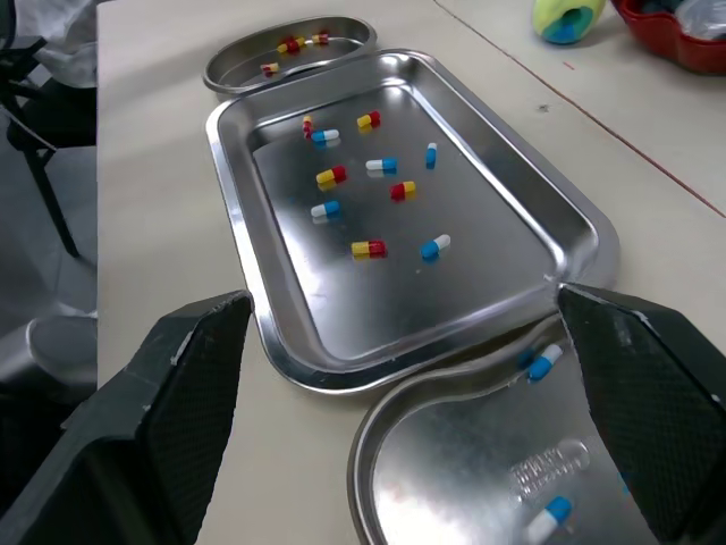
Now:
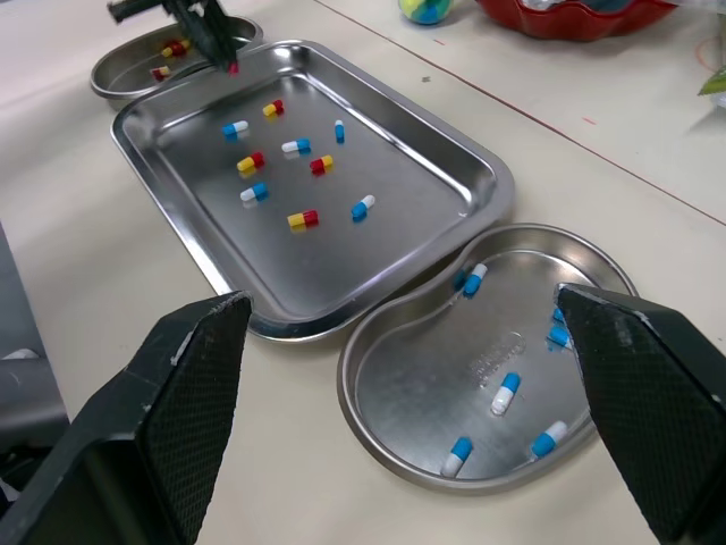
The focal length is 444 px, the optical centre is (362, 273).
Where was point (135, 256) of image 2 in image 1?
[197, 255]
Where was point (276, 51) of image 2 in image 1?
[383, 59]
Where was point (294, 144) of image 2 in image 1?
[379, 163]
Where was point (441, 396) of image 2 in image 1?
[469, 499]
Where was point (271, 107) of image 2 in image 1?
[367, 118]
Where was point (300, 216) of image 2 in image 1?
[365, 245]
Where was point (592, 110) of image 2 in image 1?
out of view
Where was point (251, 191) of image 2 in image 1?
[322, 207]
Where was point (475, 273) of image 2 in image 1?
[546, 355]
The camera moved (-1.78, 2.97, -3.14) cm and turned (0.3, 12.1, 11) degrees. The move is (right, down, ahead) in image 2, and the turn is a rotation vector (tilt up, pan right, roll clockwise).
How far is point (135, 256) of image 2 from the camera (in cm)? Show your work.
Match in image 1: (197, 255)
Lens distortion: small
With the camera's turn undone = (197, 255) rotated by (-0.3, -12.1, -11) degrees = (80, 300)
Parallax in x = 80 - 135 = -55 px
Pixels from centre = 80 - 362 = -282 px
Depth = (focal length × move right - pixels from centre × move ahead) / parallax = (444 × (-1.78) - (-282) × (-3.14)) / (-55) = (-790.32 - 885.48) / (-55) = -1675.8 / (-55) = 30.5 cm
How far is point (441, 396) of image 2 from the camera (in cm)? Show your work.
Match in image 1: (469, 499)
Lens distortion: small
With the camera's turn undone = (469, 499) rotated by (-0.3, -12.1, -11) degrees = (413, 479)
Parallax in y = 479 - 396 = 83 px
Pixels from centre = 479 - 273 = 206 px
Depth = (focal length × move down - pixels from centre × move ahead) / parallax = (444 × 2.97 - 206 × (-3.14)) / 83 = (1318.68 - (-646.84)) / 83 = 1965.52 / 83 = 23.7 cm
